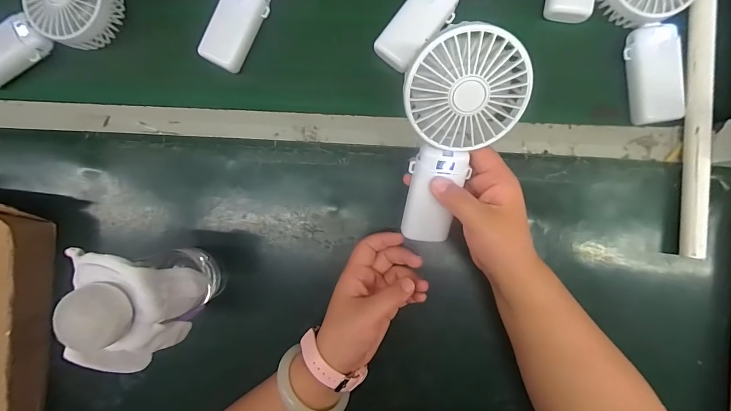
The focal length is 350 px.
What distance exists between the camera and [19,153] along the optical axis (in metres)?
0.387

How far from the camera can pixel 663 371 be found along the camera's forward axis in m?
0.359

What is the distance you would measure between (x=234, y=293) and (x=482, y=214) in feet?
0.898

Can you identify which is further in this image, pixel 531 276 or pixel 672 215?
pixel 672 215

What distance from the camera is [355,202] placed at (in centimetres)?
37.3

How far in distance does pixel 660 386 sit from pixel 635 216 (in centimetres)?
17.3

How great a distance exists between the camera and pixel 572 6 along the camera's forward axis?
35.7 cm

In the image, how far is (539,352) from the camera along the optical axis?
0.300 m

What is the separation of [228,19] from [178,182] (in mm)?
177

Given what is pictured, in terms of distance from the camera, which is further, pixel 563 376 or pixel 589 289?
pixel 589 289

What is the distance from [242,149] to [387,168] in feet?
0.506

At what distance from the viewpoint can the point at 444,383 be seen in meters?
0.371

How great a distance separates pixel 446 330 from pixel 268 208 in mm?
228

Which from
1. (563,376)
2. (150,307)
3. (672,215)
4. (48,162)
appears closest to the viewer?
(150,307)

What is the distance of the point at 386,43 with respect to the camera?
0.368 metres

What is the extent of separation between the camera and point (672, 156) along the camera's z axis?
358mm

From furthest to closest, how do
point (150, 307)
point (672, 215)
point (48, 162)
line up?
point (48, 162), point (672, 215), point (150, 307)

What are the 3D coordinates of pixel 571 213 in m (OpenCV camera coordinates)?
(0.211, 0.008, 0.364)

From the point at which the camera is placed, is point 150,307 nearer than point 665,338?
Yes

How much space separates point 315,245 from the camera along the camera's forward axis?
0.376 m

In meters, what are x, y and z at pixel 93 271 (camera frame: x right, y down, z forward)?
(-0.192, 0.046, 0.250)

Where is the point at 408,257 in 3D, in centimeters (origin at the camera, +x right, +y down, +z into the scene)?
(4.2, 5.0, 34.2)

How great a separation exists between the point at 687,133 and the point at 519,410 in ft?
1.044
